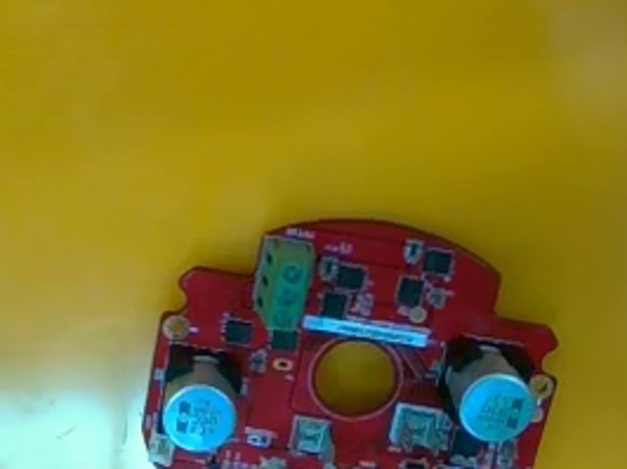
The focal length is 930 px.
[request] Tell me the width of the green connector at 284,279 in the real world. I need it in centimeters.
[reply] 1.2 cm
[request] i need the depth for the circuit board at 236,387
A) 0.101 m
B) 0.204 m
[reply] B)
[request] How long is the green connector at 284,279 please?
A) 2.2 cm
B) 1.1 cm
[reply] A)
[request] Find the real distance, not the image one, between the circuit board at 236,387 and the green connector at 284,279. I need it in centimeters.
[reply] 2.6 cm
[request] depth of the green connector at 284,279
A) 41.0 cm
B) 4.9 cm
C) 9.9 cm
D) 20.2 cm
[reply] D)
